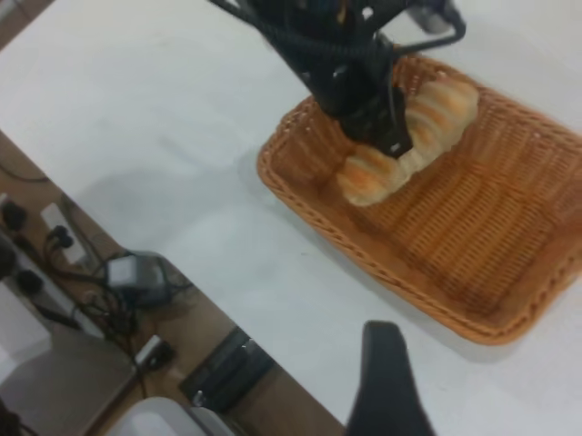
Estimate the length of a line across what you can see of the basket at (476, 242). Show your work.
True span: about 21.5 cm
Edge pixels: (376, 279), (497, 93)
Span in pixels = sqrt((497 - 376)^2 + (279 - 93)^2) = 222 px
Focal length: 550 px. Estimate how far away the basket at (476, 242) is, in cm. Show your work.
Depth = focal length * true span / span in pixels = 550 * 21.5 / 222 = 53.3 cm
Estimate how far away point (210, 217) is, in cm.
66.3
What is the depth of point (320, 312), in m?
0.585
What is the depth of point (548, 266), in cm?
47.6
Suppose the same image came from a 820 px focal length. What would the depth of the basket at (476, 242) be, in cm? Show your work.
Depth = focal length * true span / span in pixels = 820 * 21.5 / 222 = 79.4 cm
